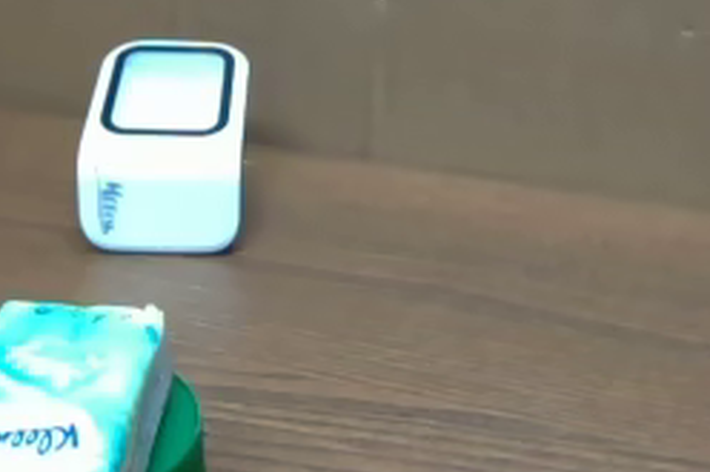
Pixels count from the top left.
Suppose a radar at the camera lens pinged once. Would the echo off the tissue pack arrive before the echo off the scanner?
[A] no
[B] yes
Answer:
[B]
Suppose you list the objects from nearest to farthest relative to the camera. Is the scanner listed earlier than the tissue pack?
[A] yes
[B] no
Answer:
[B]
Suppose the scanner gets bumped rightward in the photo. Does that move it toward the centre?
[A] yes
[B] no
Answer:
[A]
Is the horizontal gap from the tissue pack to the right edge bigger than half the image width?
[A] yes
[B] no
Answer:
[A]
